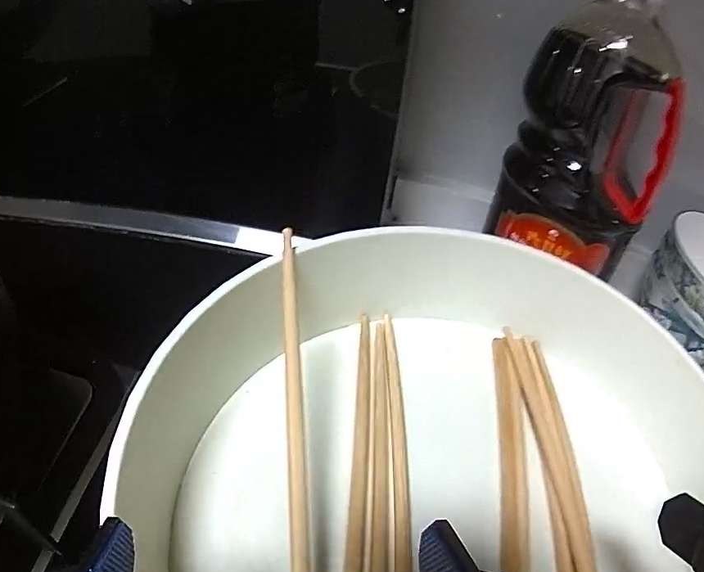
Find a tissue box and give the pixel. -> Tissue box not visible.
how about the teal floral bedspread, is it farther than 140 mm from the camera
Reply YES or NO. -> No teal floral bedspread in view.
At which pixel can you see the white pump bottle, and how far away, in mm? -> Not in view.
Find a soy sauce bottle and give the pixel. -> (588, 151)
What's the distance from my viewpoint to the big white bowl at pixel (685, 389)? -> 224 mm.
